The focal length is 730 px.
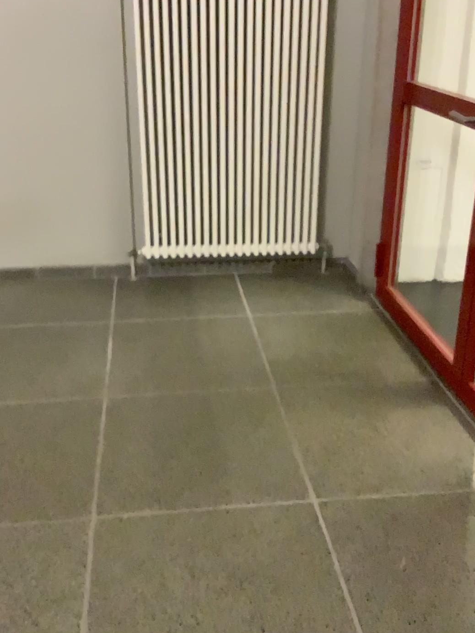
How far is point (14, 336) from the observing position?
3376 mm

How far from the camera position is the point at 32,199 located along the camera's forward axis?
12.8 ft

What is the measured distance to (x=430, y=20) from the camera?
343 cm

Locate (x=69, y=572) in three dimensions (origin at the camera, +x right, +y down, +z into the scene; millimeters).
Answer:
(-455, 695, 2010)

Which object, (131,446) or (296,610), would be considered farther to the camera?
(131,446)

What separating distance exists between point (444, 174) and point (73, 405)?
222 cm

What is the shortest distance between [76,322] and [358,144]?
1.78 m

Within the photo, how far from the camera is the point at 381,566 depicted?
80.4 inches

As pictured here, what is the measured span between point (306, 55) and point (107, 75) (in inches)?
40.2

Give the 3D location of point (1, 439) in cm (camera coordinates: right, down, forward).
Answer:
(-83, 43, 259)

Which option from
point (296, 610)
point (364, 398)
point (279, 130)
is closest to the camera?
point (296, 610)

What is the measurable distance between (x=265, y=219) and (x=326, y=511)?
2077 mm

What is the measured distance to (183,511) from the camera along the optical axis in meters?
2.25

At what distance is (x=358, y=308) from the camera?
12.2 ft

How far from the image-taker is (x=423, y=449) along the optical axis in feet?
8.42

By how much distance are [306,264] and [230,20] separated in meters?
1.38

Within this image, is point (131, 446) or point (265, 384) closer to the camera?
point (131, 446)

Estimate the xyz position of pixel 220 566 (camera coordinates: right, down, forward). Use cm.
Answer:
(-5, 69, 204)

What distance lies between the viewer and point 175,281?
3.99 m

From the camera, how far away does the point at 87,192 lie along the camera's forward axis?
3.94 m

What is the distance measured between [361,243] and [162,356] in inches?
59.2

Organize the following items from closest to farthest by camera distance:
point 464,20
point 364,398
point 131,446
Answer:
point 131,446
point 364,398
point 464,20
